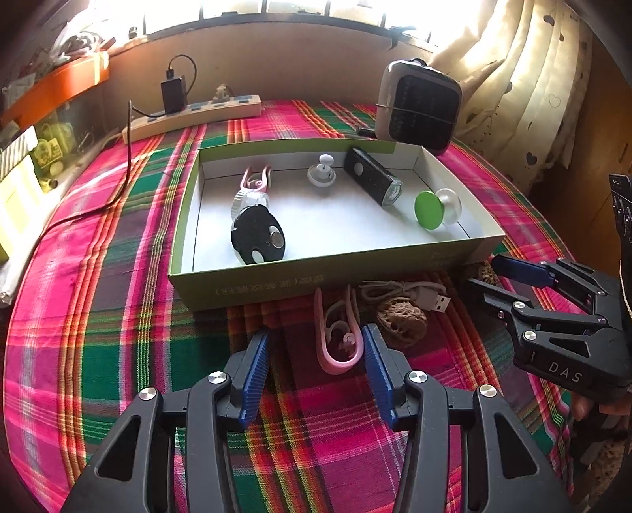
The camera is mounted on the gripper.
**With the black disc located at (259, 237) as zero, what's the depth of the black torch located at (371, 180)?
(A) 6.8 cm
(B) 3.2 cm**
(A)

**Distance from the pink clip located at (336, 347) to the walnut located at (401, 322)?
(A) 15.6 cm
(B) 3.7 cm
(C) 31.9 cm
(D) 7.6 cm**
(B)

**Along the viewing direction, how far away is point (433, 274)?
(A) 8.9 cm
(B) 16.6 cm
(C) 31.0 cm
(D) 58.1 cm**
(B)

**How much is the distance from the black disc located at (259, 237) to the white knob located at (322, 174)?
(A) 9.9 cm
(B) 34.7 cm
(C) 18.5 cm
(D) 5.3 cm**
(A)

